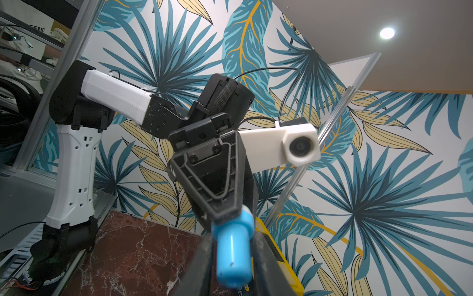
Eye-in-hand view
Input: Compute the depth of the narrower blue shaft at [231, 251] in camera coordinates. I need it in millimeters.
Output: 80
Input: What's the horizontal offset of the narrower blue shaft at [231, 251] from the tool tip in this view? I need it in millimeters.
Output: left 1
